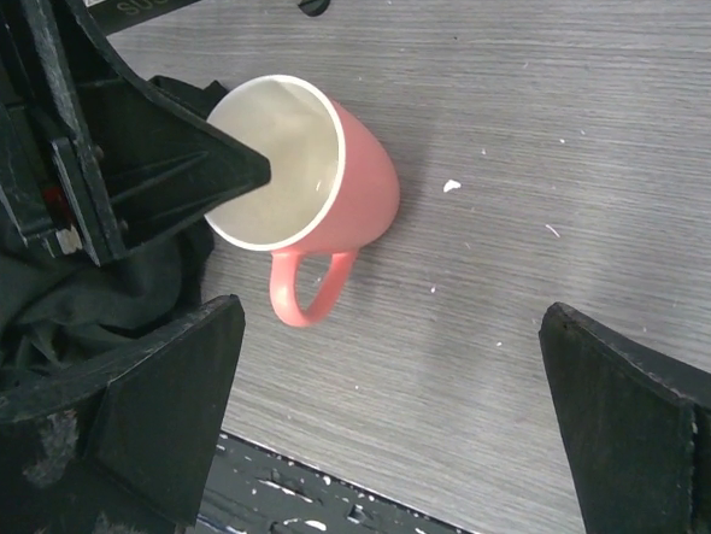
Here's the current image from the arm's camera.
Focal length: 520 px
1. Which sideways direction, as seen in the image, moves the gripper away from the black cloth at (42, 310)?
Right.
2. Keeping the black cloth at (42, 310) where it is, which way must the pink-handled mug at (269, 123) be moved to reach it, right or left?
Left.
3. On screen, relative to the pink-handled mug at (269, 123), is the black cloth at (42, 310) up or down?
Down.
